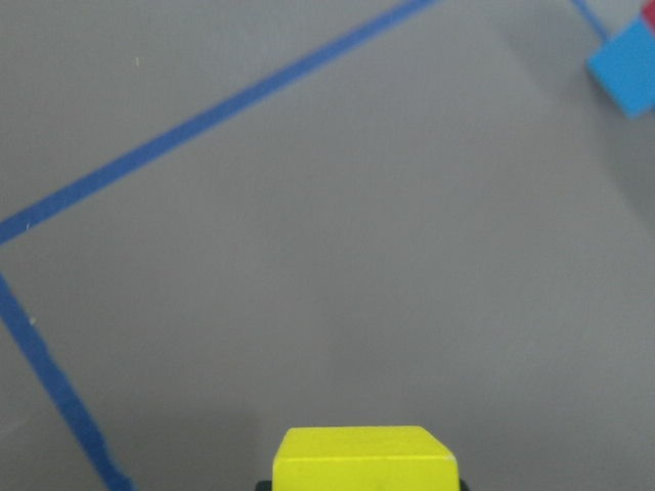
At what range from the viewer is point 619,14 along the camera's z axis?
375 mm

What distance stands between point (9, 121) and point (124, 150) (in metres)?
0.06

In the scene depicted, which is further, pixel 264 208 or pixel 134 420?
pixel 264 208

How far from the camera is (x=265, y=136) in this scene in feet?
0.93

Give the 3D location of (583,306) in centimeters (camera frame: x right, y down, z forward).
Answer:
(16.7, 3.8, 30.9)

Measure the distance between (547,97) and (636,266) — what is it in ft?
0.44

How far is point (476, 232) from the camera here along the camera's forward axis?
30.2cm

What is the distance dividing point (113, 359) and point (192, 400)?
4.5cm

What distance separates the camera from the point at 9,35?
26.1 cm

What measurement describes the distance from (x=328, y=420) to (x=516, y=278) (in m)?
0.15

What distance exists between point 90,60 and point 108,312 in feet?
0.47

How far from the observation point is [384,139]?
300 mm

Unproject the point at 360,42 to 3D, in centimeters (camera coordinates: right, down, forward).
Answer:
(2.2, -13.5, 31.1)

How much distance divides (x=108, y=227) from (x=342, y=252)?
128 millimetres

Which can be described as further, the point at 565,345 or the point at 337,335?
the point at 565,345

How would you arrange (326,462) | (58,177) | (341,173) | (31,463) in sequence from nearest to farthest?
(326,462)
(31,463)
(58,177)
(341,173)

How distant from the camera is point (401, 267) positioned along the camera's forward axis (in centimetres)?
28.5

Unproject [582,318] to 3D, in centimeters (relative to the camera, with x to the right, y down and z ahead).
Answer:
(16.5, 4.6, 30.7)

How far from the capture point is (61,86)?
262 mm

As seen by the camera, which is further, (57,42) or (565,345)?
(565,345)

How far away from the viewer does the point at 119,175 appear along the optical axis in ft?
0.85

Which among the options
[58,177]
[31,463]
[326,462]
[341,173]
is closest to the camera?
[326,462]

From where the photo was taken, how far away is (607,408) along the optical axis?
0.972 feet
